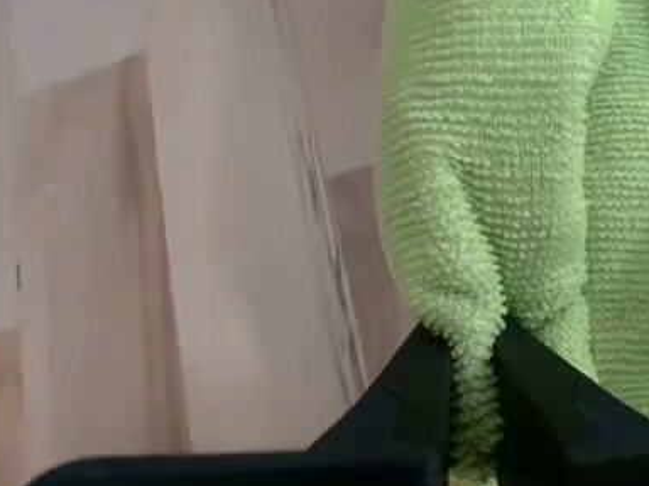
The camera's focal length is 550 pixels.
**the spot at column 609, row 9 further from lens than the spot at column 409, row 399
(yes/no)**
Yes

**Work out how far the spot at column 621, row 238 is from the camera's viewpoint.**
It's 10.5 cm away.

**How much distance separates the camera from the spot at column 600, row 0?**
I'd say 10.3 cm.

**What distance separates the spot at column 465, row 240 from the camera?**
The spot at column 465, row 240 sits about 9.5 cm away.

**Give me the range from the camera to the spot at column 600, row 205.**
It's roughly 10.6 cm from the lens.

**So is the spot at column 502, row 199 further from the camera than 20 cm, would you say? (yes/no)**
No

